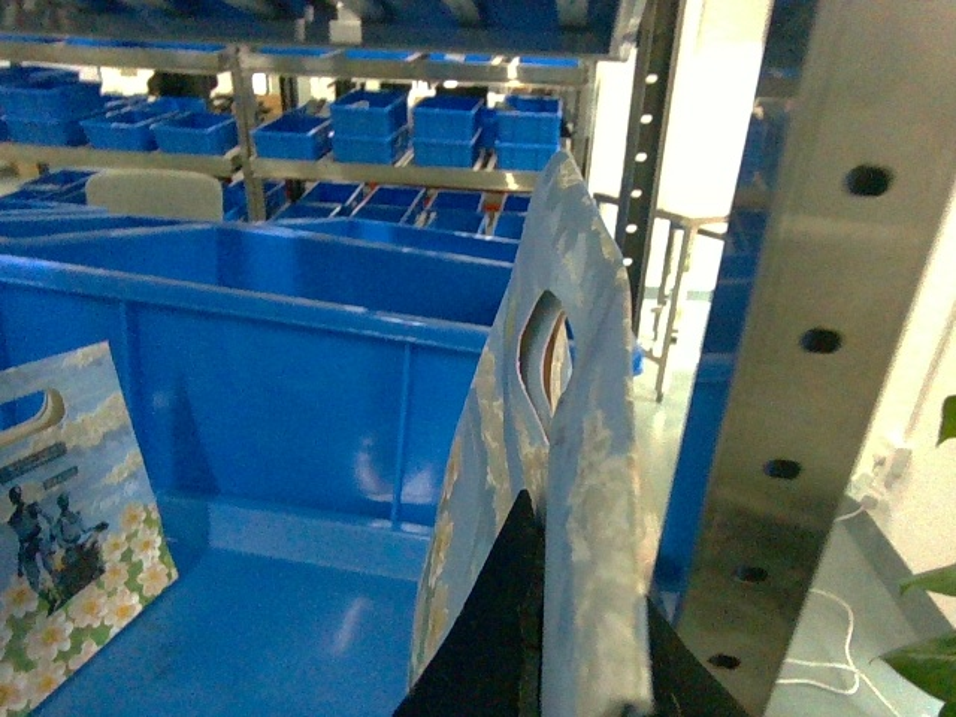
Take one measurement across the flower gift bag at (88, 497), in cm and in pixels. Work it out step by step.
True size ≈ 16.7 cm
Edge pixels: (88, 347), (88, 659)
Size in the image = 659 - 347 = 312 px
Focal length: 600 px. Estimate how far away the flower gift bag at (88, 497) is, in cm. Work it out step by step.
Distance = focal length · true size / size in the image = 600 · 16.7 / 312 = 32.1 cm
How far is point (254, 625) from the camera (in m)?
0.354
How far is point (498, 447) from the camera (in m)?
0.134
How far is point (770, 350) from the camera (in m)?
0.195
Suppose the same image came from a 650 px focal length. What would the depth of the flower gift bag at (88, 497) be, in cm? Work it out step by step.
Distance = focal length · true size / size in the image = 650 · 16.7 / 312 = 34.8 cm
